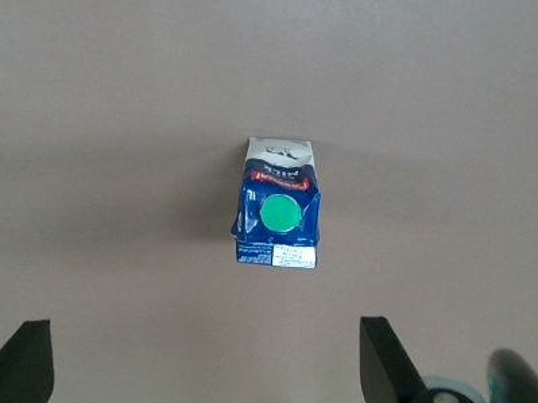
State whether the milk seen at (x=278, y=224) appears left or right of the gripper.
right
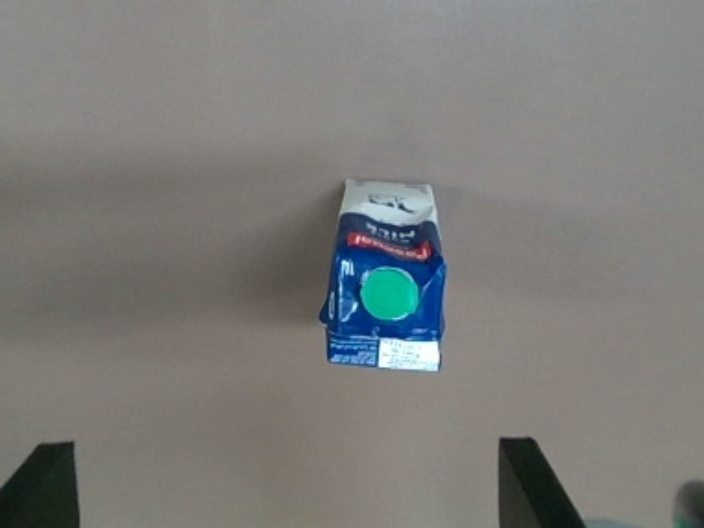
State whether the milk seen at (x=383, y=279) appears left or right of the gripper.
right
